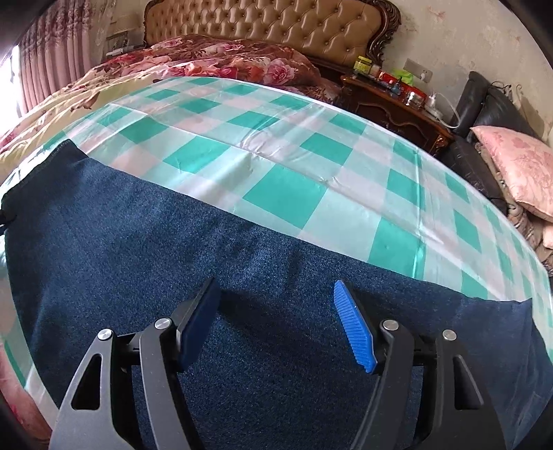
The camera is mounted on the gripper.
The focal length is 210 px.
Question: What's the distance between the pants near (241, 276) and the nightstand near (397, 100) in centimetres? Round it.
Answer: 99 cm

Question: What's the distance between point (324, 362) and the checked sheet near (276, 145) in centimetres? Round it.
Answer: 22 cm

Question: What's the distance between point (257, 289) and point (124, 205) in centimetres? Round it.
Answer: 14 cm

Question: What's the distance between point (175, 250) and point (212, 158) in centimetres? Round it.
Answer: 11 cm

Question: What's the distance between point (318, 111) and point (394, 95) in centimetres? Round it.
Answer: 77 cm

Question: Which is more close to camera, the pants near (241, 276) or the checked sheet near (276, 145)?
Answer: The pants

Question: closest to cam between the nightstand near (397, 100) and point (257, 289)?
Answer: Point (257, 289)

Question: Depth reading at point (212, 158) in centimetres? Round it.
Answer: 21 cm

